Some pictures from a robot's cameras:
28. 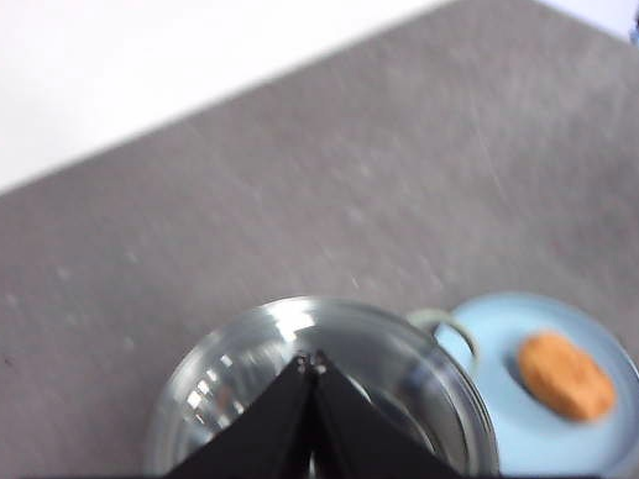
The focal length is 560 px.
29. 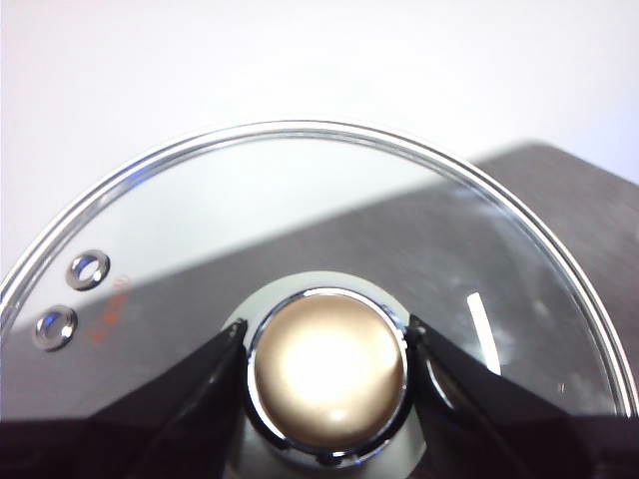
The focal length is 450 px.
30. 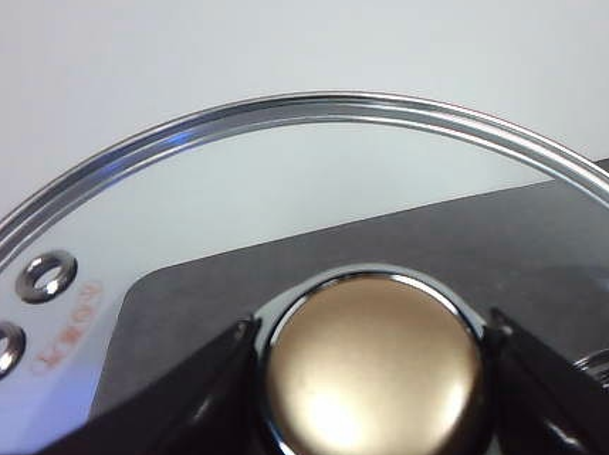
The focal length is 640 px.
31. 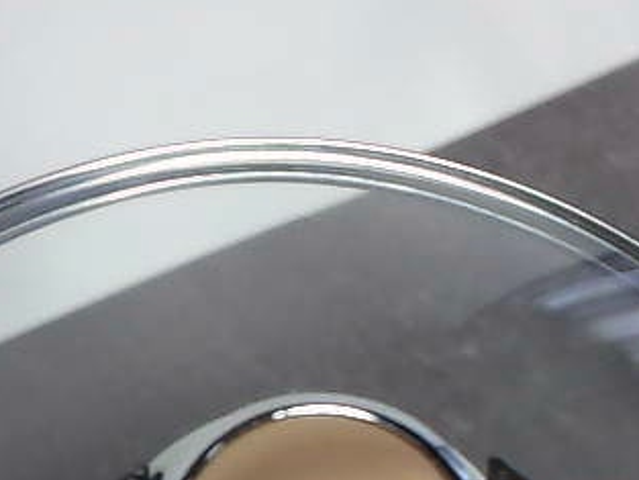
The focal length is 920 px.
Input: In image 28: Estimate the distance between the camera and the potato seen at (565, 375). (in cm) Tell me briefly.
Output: 51.7 centimetres, roughly.
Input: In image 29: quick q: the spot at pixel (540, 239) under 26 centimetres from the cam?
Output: Yes.
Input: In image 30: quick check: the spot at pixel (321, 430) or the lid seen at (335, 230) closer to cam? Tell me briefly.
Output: The nearer one is the spot at pixel (321, 430).
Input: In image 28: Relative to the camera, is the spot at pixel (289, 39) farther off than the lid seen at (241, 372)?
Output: Yes.
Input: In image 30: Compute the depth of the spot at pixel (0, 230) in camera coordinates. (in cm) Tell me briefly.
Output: It's about 21.3 centimetres away.
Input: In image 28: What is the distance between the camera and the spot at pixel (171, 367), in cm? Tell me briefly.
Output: It's about 59.4 centimetres away.
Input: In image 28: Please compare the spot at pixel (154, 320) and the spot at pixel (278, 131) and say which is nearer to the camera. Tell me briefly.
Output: It looks like the spot at pixel (154, 320) is nearer.
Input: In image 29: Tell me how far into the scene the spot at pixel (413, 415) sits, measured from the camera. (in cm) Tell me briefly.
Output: Somewhere near 11.7 centimetres.
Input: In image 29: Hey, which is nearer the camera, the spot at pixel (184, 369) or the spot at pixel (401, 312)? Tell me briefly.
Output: That would be the spot at pixel (184, 369).
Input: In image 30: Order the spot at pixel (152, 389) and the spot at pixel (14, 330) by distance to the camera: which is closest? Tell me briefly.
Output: I'd say the spot at pixel (152, 389).
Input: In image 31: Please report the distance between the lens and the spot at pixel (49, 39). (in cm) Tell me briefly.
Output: 77.6 centimetres.
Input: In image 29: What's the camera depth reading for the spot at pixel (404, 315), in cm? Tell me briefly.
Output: That's 13.0 centimetres.
